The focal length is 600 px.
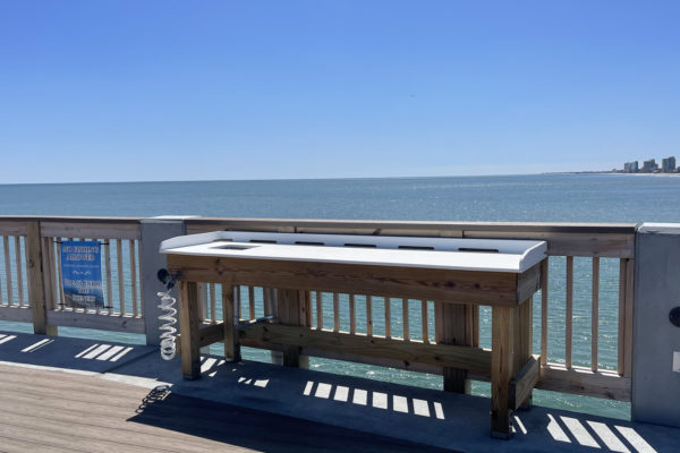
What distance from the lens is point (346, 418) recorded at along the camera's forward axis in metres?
3.34

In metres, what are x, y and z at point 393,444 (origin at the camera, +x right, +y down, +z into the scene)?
(0.27, 1.09, 2.99)

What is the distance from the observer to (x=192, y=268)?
3830 mm

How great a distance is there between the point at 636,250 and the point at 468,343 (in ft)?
3.60

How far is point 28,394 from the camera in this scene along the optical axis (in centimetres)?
372

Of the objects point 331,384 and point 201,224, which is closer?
point 331,384

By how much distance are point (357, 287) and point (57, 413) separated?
1862 millimetres

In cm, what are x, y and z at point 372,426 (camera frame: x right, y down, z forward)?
(18, 108, 323)

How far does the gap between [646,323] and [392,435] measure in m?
1.49

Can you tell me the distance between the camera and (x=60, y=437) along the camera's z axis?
10.0 feet

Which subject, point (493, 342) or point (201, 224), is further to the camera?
point (201, 224)

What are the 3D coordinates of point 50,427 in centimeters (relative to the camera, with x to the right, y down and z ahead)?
(-155, 108, 319)

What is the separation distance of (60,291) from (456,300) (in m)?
3.79

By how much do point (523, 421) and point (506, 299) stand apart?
853mm

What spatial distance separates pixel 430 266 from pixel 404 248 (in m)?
0.77

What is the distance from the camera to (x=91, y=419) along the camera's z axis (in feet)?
10.8

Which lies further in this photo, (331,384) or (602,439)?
(331,384)

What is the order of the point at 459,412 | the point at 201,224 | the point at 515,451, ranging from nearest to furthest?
the point at 515,451 < the point at 459,412 < the point at 201,224

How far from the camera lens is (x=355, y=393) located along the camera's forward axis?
3.74m

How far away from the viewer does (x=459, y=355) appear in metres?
3.58

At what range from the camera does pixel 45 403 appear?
3.55 m

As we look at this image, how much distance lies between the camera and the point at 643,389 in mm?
3238

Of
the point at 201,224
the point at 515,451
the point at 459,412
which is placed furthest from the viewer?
the point at 201,224
